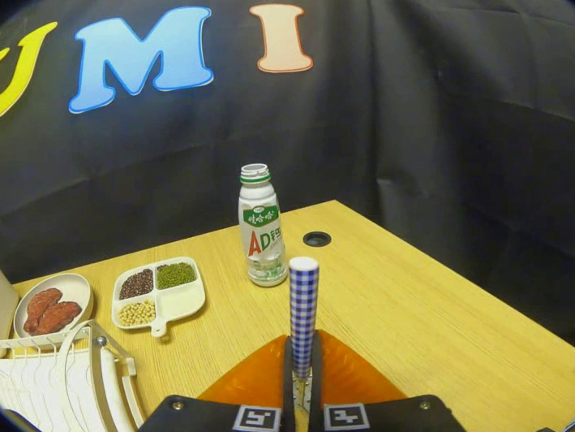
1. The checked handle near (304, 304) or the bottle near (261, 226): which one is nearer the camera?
The checked handle
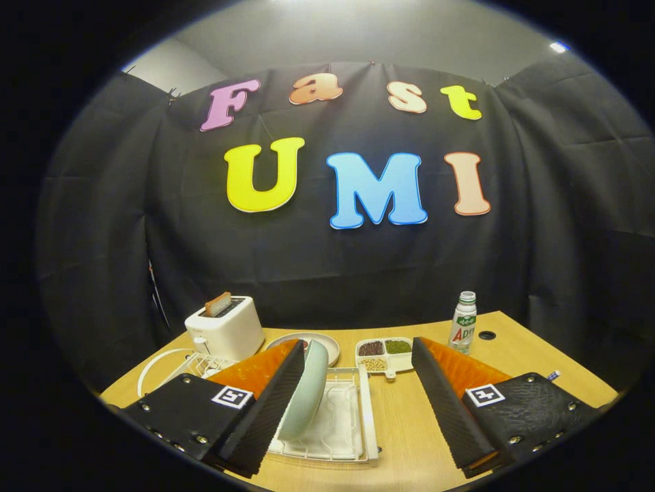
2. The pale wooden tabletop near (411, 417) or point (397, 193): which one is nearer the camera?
The pale wooden tabletop near (411, 417)
